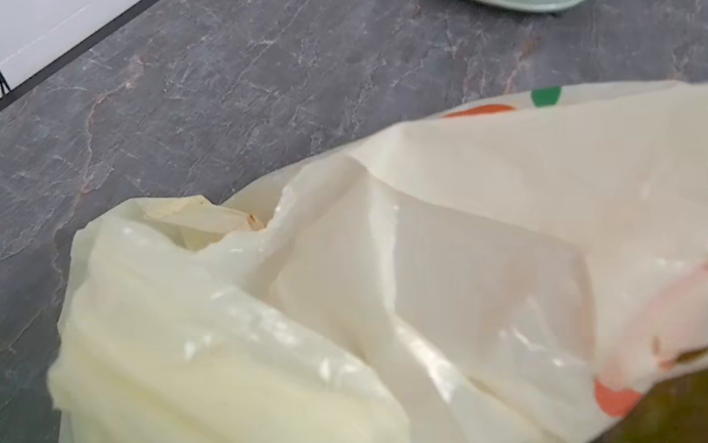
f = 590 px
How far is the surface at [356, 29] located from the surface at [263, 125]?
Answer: 11.6 cm.
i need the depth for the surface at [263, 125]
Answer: 42.0 cm.
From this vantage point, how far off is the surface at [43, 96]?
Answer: 43.1 cm.
